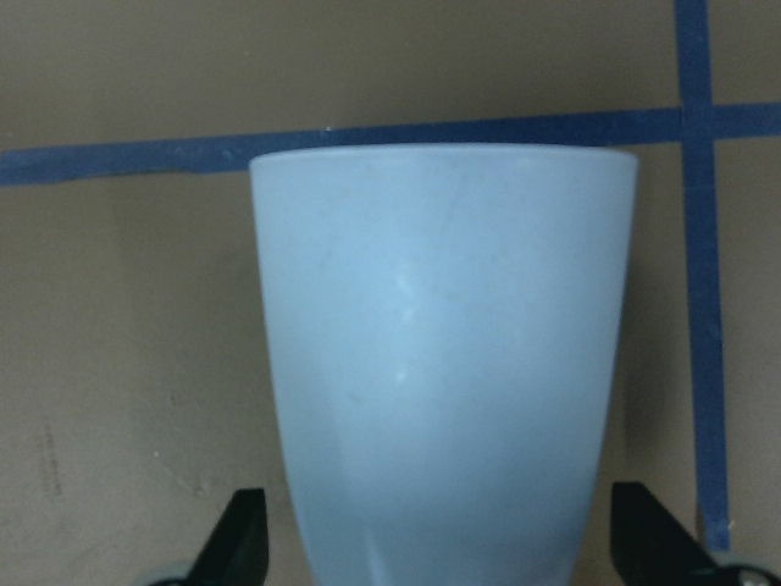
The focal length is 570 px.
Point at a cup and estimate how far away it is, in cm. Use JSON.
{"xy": [443, 280], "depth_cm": 9.5}
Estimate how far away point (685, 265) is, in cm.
16.7
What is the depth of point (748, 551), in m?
0.17
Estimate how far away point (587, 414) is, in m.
0.11
